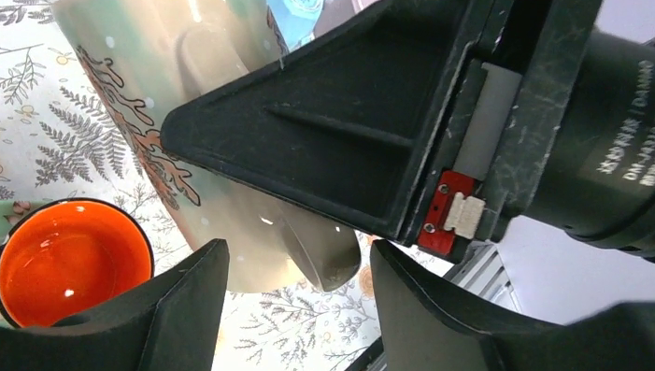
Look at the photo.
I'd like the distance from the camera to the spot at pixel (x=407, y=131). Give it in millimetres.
112
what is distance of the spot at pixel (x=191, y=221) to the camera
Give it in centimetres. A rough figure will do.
15
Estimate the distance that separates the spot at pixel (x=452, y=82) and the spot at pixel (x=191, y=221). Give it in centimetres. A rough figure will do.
10
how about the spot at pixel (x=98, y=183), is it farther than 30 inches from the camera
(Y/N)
N.
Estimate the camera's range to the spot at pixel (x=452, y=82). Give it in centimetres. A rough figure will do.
10
